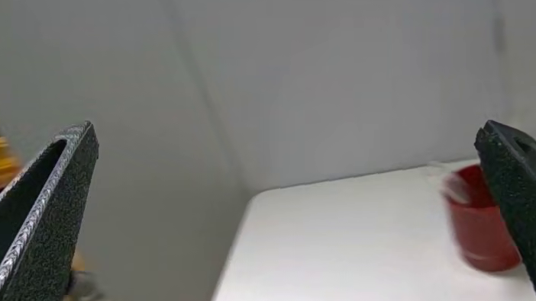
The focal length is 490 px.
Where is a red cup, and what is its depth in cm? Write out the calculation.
Position in the image: (485, 241)
Edges: (454, 173), (497, 270)
Span in the image = √((497 - 454)² + (270 - 173)²) = 106 px
Real span ≈ 10.9 cm
Depth = focal length · real span / span in the image = 490 · 10.9 / 106 = 50.4 cm
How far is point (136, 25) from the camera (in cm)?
71.8
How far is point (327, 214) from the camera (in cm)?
70.7
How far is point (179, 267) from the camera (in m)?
0.981
